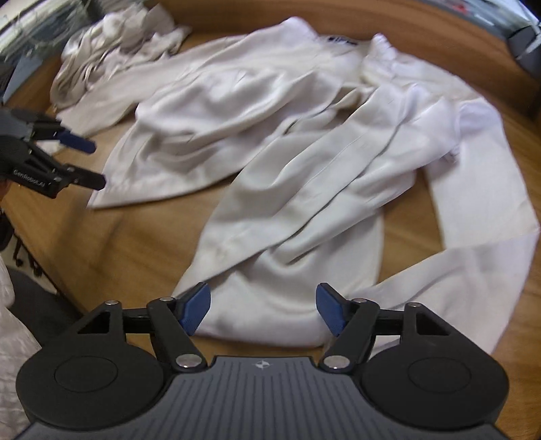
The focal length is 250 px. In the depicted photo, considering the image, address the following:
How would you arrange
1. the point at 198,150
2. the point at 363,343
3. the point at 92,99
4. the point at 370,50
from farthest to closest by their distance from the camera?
the point at 92,99
the point at 370,50
the point at 198,150
the point at 363,343

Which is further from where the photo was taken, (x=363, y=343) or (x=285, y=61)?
(x=285, y=61)

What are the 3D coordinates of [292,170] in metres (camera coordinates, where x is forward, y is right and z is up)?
(0.204, 0.025, 0.048)

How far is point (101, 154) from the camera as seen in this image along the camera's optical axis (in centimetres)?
34.8

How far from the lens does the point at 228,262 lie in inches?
7.97

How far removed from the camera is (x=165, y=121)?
0.243 m

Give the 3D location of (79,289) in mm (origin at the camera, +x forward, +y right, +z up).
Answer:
(246, -221, -73)

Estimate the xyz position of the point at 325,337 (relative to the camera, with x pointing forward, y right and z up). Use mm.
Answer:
(185, 50, -85)

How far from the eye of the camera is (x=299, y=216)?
200 millimetres

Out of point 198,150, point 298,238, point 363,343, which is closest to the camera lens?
point 363,343

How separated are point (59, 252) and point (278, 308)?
31.3 centimetres

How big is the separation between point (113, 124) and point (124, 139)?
0.088 meters

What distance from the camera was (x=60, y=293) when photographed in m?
0.251

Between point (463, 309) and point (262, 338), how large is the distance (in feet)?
0.618

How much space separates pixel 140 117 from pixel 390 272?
0.300 metres

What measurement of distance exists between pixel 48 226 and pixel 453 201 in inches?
21.78

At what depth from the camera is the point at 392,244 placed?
8.36 inches

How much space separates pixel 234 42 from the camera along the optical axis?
0.394 m

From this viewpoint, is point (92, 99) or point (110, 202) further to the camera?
point (92, 99)

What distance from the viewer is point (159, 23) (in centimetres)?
44.7

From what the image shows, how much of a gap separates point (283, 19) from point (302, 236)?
495 millimetres

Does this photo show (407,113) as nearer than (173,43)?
Yes

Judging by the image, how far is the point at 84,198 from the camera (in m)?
0.313
